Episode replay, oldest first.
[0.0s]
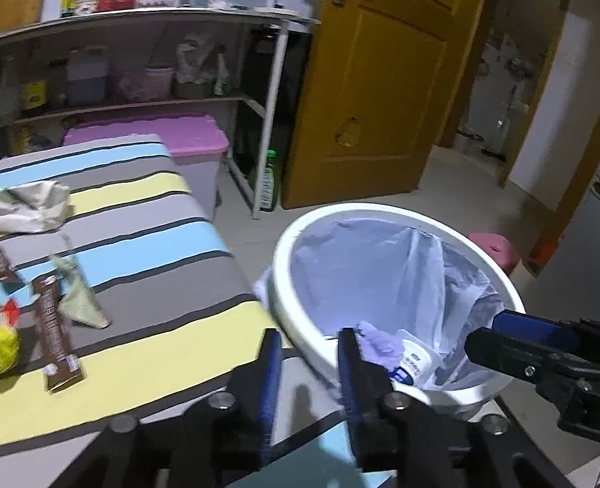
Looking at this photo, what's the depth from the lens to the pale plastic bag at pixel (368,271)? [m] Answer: ~0.374m.
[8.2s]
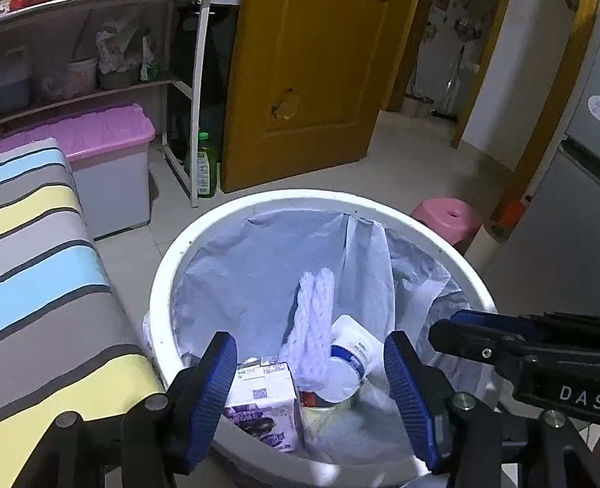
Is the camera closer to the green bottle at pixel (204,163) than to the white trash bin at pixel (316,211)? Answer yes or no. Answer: No.
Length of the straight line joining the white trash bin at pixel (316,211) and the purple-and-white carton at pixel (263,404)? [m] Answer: ~0.173m.
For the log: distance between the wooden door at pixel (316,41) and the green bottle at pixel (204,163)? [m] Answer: ~0.585m.
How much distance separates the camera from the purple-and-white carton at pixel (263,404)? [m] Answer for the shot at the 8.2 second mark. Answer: ~0.189m.
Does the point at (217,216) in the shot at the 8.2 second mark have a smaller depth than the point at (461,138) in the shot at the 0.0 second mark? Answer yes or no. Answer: Yes.
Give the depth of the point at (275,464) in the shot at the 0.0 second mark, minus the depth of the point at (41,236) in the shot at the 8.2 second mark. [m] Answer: -0.058m.
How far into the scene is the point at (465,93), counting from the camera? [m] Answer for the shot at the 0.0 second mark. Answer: ~2.404m.
